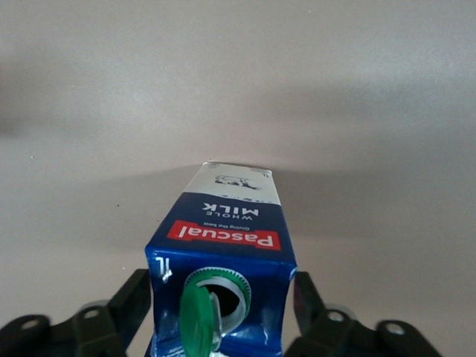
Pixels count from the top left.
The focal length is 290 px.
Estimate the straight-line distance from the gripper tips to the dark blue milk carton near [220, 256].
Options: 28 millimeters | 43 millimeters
43 millimeters
